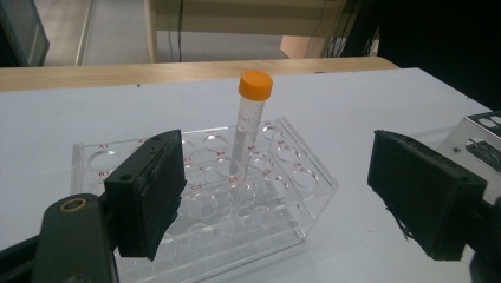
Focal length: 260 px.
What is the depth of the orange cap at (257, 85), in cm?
15.9
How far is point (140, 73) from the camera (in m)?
0.409
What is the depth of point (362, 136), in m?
0.346
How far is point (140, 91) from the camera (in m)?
0.339
